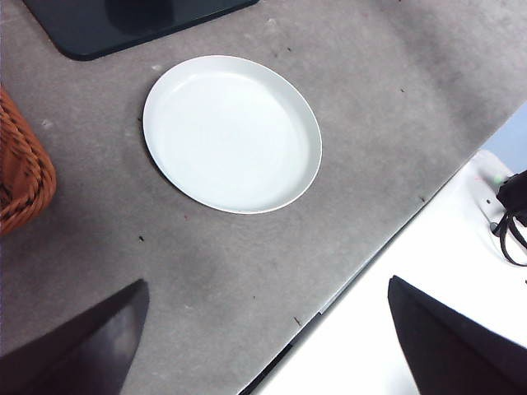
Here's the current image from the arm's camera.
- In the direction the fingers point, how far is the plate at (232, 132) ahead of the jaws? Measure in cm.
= 28.8
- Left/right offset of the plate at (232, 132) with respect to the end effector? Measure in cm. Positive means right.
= -4.0
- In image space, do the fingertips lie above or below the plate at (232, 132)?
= below
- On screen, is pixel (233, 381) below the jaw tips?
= yes
